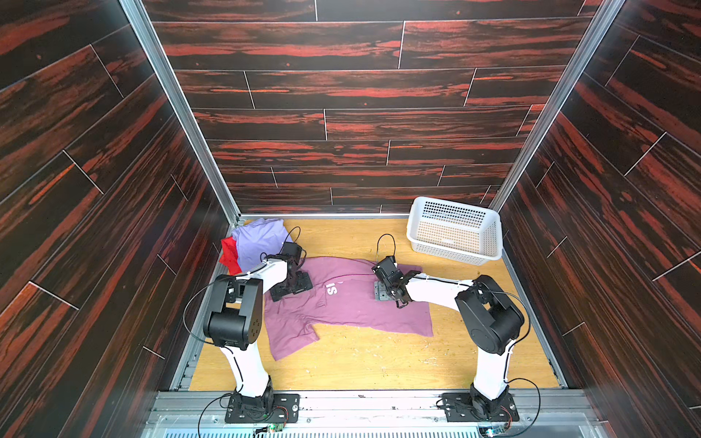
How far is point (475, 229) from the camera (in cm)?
116.1
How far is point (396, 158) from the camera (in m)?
1.012
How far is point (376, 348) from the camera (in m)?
0.862
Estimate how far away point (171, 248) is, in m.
0.836
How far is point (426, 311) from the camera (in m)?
0.938
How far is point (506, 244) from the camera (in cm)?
115.1
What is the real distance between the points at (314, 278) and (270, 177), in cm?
44.8
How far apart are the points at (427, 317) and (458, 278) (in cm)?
21.0
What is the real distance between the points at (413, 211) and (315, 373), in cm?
71.9
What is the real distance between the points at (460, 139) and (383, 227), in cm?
45.8
